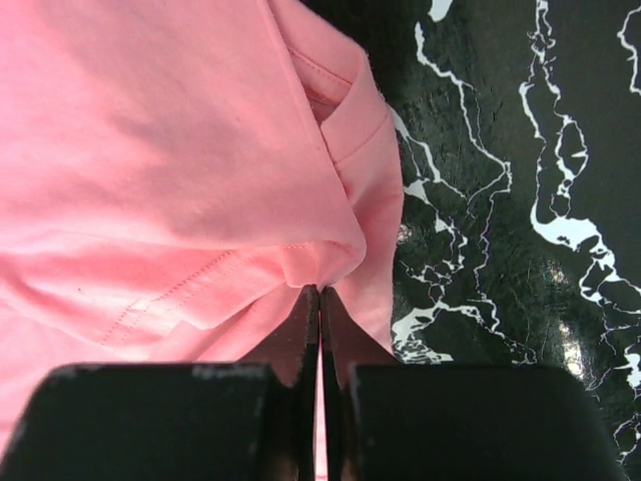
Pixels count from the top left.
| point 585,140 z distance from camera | 0.148 meters |
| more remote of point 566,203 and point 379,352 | point 566,203 |
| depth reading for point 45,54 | 0.127 meters |
